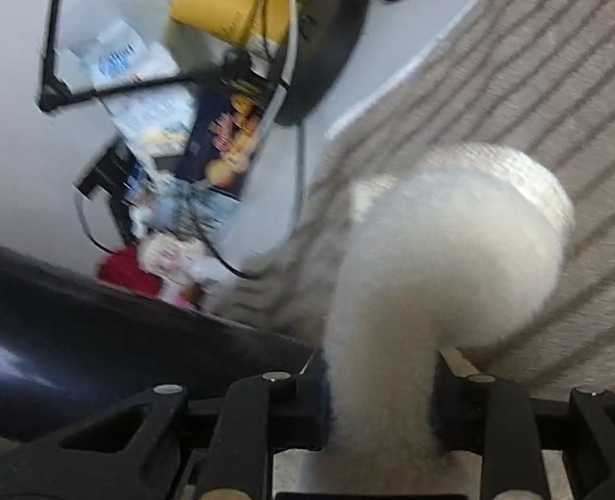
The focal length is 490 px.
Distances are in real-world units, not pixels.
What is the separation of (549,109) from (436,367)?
0.423 ft

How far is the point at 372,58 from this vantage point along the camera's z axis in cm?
35.1

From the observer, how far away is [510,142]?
0.19 meters

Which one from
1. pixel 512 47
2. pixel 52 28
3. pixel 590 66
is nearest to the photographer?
pixel 590 66

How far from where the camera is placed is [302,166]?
40.0 centimetres

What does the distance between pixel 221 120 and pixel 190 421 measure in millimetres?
455

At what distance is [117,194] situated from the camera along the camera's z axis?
0.63 meters

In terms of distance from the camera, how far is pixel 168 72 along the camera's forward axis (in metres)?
0.46

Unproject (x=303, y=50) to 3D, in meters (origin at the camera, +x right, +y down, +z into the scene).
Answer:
(-0.006, -0.173, 0.409)

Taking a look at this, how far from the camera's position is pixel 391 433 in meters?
0.10

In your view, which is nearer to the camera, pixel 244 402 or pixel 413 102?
pixel 244 402

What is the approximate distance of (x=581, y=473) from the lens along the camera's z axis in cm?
6.8

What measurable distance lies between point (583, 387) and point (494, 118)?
4.93 inches

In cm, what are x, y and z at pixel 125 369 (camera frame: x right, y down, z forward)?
(-5.1, 3.3, 13.0)

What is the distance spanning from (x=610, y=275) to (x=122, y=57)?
1.494ft

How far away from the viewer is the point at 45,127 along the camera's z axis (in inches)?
27.71

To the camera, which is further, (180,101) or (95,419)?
(180,101)

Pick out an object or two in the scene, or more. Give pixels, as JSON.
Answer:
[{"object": "white fluffy cleaning cloth", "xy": [437, 265]}]
